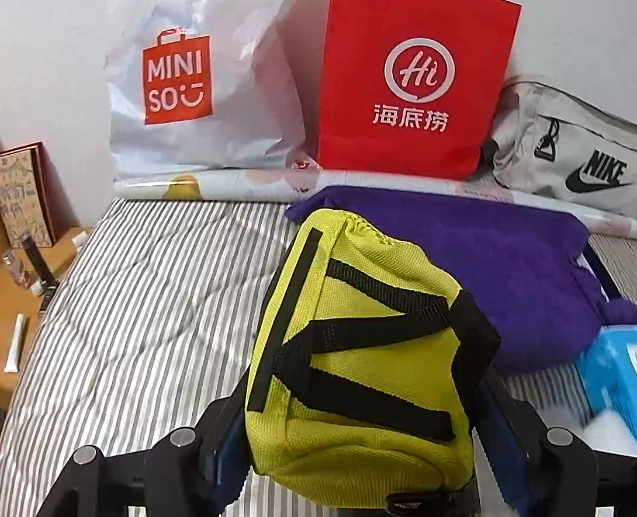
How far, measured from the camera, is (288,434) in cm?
8.1

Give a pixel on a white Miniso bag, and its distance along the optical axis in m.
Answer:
[196,61], 0.317 m

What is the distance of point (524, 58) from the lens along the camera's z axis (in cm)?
44.2

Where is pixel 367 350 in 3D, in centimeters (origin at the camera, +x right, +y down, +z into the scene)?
(1.4, 2.7, 10.0)

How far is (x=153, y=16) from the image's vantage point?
0.290m

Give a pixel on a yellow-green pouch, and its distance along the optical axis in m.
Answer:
[353, 365], 0.097 m

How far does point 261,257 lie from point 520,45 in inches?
19.92

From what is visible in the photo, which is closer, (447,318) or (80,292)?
(447,318)

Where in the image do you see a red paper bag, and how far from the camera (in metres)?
[411,73], 0.377 metres

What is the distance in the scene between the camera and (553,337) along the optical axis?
26.7cm

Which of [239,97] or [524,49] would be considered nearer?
[239,97]

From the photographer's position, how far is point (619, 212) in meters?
0.424

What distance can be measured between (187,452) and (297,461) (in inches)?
1.11

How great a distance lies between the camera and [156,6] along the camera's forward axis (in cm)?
28.4

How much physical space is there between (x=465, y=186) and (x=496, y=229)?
0.066 meters

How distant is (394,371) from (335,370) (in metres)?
0.017

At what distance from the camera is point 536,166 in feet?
1.389

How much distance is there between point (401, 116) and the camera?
0.419m

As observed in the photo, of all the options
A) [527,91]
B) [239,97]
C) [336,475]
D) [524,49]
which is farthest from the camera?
[524,49]

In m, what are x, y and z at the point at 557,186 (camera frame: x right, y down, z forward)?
(0.339, -0.109, 0.425)
